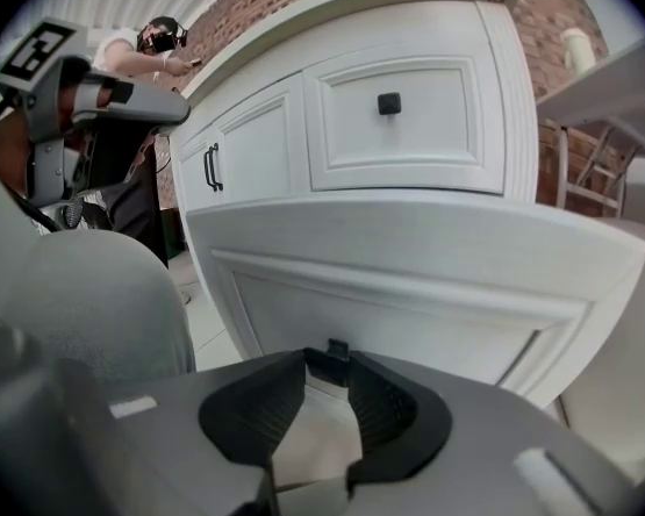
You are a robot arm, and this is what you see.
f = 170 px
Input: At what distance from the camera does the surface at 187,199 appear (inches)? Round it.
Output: Approximately 21 in.
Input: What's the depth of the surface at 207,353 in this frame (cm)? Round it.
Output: Somewhere near 48 cm.
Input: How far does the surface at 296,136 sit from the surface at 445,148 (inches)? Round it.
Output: 9 in
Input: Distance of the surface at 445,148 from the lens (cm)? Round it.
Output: Depth: 18 cm.
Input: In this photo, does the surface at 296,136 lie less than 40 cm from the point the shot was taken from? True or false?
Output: true
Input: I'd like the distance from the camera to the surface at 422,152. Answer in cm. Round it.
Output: Roughly 20 cm.
